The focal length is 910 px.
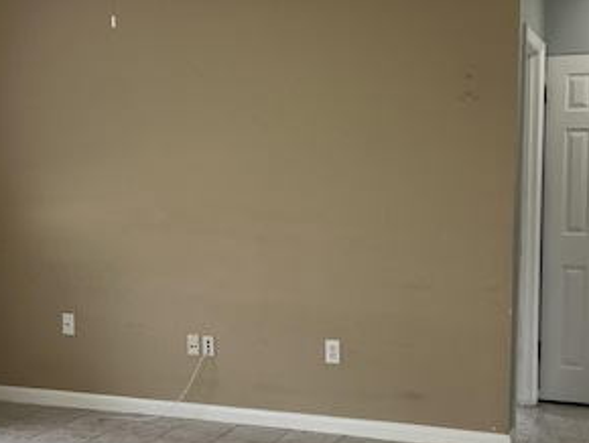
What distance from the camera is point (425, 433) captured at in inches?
179

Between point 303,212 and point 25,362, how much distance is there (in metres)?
2.00

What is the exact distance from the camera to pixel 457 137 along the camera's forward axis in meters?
4.42

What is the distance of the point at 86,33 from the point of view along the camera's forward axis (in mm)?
5149

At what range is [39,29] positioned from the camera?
525 cm

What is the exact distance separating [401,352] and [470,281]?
51 cm

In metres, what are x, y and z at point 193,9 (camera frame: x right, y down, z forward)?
(-0.53, -1.12, 4.90)

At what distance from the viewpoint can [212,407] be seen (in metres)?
5.00

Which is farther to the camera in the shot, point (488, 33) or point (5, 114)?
point (5, 114)

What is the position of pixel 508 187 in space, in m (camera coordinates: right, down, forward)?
(1.02, -0.16, 4.34)

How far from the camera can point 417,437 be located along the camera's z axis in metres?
4.56

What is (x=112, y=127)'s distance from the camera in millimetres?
5128

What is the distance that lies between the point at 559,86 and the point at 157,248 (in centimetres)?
243

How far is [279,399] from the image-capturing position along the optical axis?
4.86 meters

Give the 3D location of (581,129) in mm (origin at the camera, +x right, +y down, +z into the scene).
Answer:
(1606, -514, 5118)

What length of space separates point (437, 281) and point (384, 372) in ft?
1.80

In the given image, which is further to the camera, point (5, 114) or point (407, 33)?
point (5, 114)

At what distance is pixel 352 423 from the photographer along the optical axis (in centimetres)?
470

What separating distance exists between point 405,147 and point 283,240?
2.66ft

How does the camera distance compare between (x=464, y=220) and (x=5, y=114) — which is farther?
(x=5, y=114)

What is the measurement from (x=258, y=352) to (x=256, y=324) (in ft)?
0.51
